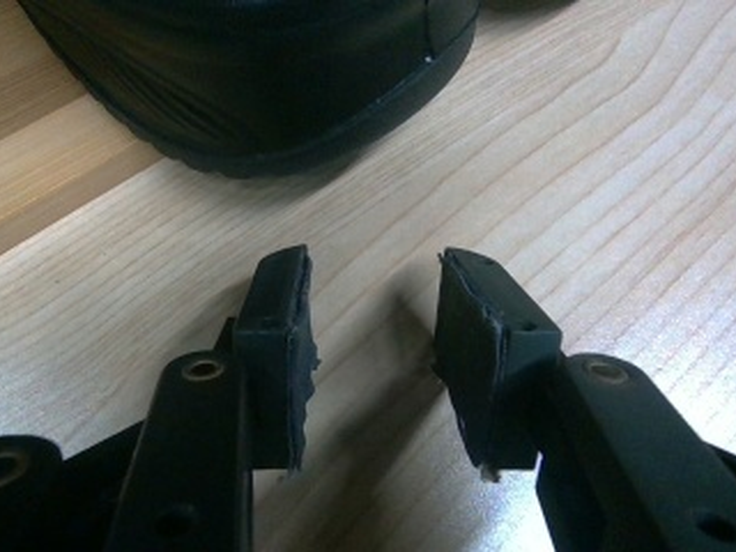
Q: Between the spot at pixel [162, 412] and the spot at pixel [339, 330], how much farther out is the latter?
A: ~2.0 inches.
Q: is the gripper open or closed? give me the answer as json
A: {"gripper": "open"}
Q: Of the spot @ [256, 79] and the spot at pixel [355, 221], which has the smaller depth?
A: The spot @ [256, 79].
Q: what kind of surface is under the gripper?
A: light wood-grain surface
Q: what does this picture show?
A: a black two-fingered gripper held open over a light wood-grain surface, with a dark, shiny, rounded object partly in view at the top.
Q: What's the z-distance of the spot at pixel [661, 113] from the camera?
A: ~5.6 inches.
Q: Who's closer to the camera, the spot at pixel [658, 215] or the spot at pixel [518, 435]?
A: The spot at pixel [518, 435].
